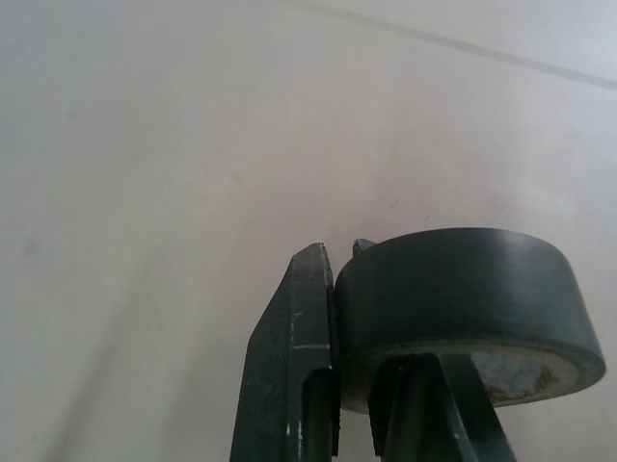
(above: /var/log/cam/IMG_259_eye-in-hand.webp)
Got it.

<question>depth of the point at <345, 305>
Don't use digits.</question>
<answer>sixty-nine millimetres</answer>
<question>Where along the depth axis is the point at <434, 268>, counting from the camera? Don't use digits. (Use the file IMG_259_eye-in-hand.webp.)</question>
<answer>sixty-three millimetres</answer>
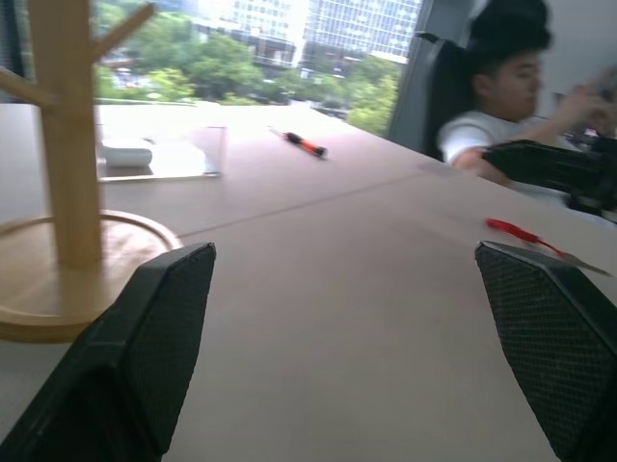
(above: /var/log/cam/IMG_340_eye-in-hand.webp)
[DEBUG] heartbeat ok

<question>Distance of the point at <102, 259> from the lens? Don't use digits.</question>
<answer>two hundred fifty-five millimetres</answer>
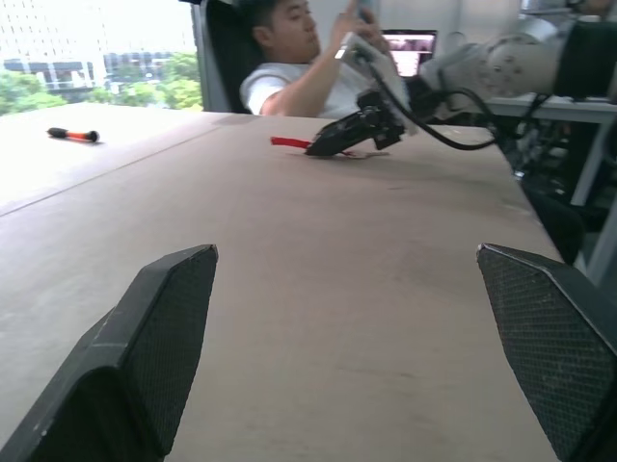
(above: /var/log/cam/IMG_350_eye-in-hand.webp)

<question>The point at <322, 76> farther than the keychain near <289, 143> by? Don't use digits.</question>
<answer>three hundred two millimetres</answer>
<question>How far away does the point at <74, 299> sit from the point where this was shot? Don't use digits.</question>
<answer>two hundred fourteen millimetres</answer>
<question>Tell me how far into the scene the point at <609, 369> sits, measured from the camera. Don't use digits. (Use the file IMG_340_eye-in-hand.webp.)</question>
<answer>fifty-eight millimetres</answer>
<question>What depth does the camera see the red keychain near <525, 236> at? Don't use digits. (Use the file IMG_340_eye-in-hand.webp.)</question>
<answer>four hundred fifty-nine millimetres</answer>
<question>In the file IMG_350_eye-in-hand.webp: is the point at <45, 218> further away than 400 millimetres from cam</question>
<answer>no</answer>
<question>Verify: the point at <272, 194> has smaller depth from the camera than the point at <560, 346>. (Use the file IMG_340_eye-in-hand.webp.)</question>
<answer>no</answer>
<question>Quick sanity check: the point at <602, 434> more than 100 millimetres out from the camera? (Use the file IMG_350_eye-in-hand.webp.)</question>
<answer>no</answer>
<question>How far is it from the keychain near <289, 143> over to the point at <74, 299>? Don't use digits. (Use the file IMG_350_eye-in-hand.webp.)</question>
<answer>three hundred twenty-four millimetres</answer>
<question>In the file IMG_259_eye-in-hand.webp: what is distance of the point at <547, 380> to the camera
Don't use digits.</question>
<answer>seventy-one millimetres</answer>
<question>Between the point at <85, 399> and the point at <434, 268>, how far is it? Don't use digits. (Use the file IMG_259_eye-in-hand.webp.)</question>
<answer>ninety-nine millimetres</answer>
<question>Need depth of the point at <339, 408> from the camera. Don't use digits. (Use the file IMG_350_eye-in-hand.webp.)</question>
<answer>one hundred fifty-two millimetres</answer>
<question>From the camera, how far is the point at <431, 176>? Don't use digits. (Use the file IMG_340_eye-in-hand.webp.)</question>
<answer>six hundred thirty-one millimetres</answer>
